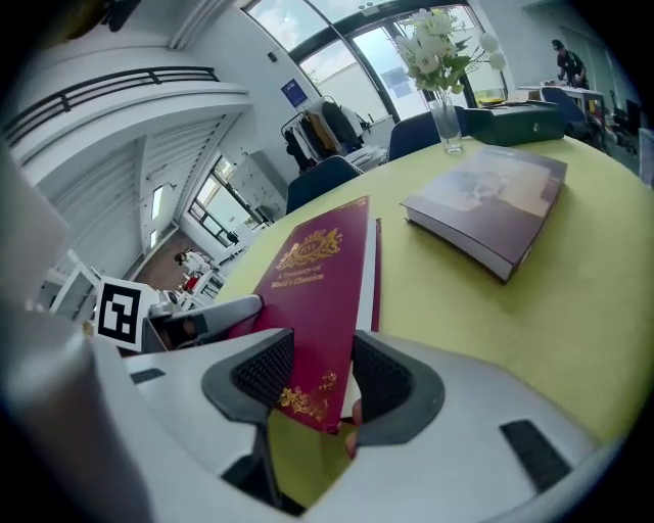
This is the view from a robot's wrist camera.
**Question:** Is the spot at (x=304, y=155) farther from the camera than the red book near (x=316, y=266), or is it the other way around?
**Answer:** the spot at (x=304, y=155)

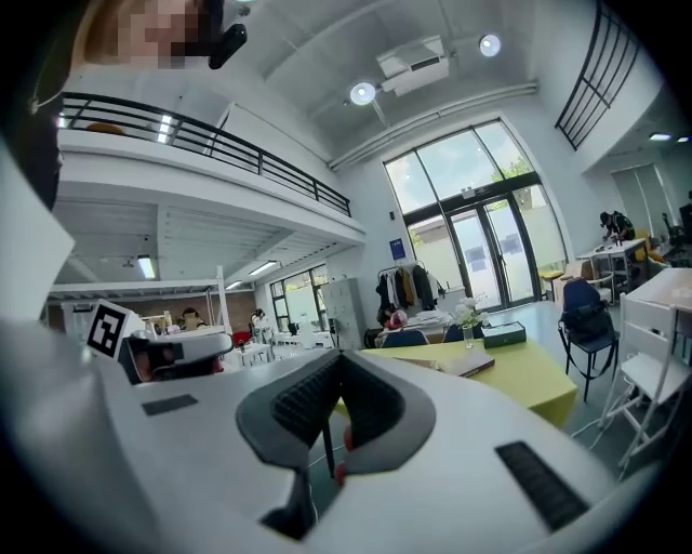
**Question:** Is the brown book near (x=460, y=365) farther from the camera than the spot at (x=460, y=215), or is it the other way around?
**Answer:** the spot at (x=460, y=215)

